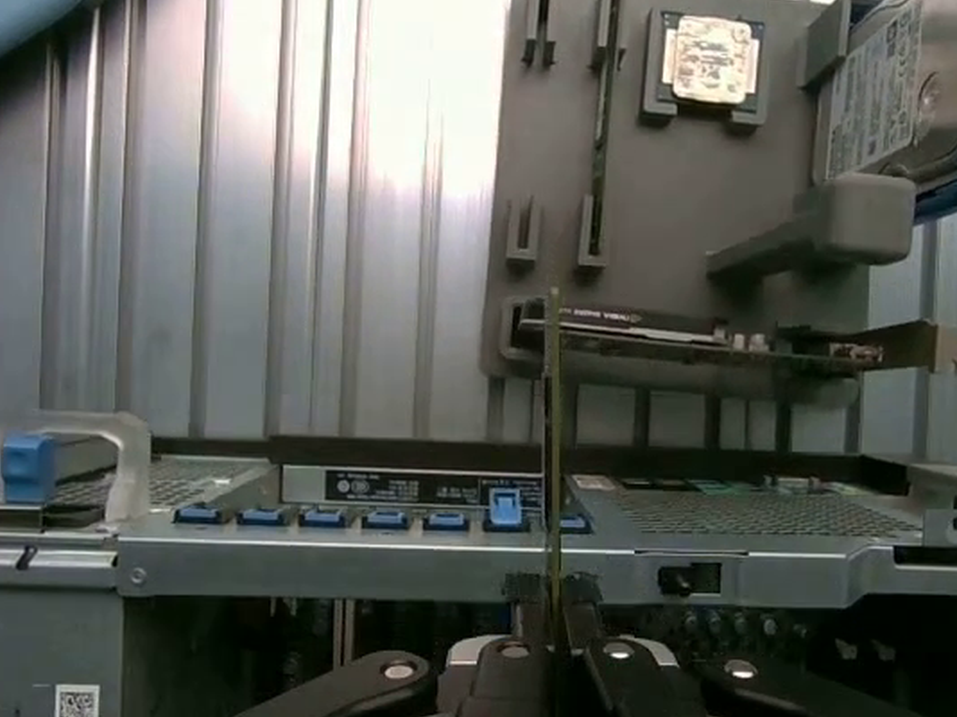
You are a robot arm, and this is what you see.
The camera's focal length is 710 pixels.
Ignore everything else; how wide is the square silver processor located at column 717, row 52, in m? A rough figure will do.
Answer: Best guess: 0.04 m.
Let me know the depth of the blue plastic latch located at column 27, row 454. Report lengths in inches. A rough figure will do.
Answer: Roughly 8 in from the viewpoint.
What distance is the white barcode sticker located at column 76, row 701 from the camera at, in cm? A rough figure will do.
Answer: 21 cm.
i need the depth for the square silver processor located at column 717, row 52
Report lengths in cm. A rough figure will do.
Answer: The square silver processor located at column 717, row 52 sits about 36 cm away.
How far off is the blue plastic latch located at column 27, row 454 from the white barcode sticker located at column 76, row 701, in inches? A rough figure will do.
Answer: Around 3 in, point to point.
